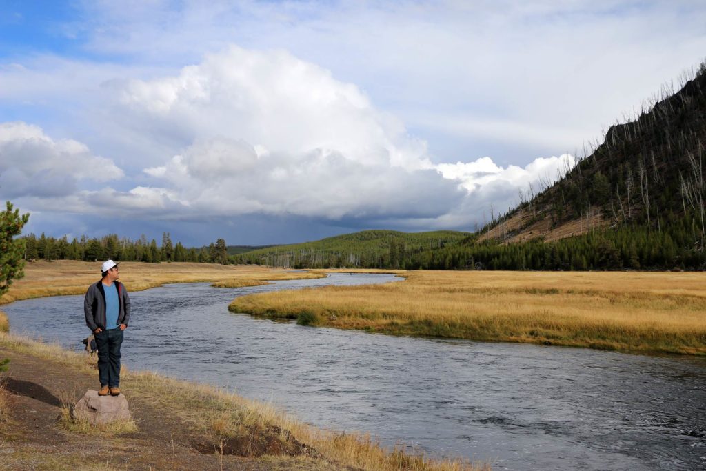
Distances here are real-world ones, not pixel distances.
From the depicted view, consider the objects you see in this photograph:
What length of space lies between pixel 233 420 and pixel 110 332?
4.25 m

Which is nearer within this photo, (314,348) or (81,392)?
(81,392)

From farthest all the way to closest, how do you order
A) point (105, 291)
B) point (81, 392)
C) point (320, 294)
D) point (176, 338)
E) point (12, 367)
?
1. point (320, 294)
2. point (176, 338)
3. point (12, 367)
4. point (81, 392)
5. point (105, 291)

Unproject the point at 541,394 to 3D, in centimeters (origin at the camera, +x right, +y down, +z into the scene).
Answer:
(817, 690, 2125)

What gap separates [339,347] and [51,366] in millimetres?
17028

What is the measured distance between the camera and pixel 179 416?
1439 cm

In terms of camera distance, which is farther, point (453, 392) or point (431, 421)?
point (453, 392)

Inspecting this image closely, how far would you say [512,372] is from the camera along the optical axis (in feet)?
82.4

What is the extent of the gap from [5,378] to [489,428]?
16630 millimetres

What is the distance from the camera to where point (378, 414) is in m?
18.6

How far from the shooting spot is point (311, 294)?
58375 millimetres

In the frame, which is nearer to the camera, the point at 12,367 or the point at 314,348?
the point at 12,367

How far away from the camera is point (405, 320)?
40.8 metres

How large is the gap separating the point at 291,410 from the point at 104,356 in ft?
26.3

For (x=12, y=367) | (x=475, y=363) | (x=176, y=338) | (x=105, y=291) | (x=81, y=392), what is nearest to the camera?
(x=105, y=291)

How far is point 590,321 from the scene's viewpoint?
116ft

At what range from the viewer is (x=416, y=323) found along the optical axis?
3975 cm

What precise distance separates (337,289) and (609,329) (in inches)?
1488

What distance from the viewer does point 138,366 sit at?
2591 centimetres

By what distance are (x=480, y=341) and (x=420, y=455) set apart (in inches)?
902

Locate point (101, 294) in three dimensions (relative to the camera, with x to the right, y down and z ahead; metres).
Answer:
(-6.49, 1.53, 12.63)

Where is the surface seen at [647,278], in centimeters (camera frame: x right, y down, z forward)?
(4516, 667, 7531)

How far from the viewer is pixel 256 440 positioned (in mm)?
12805
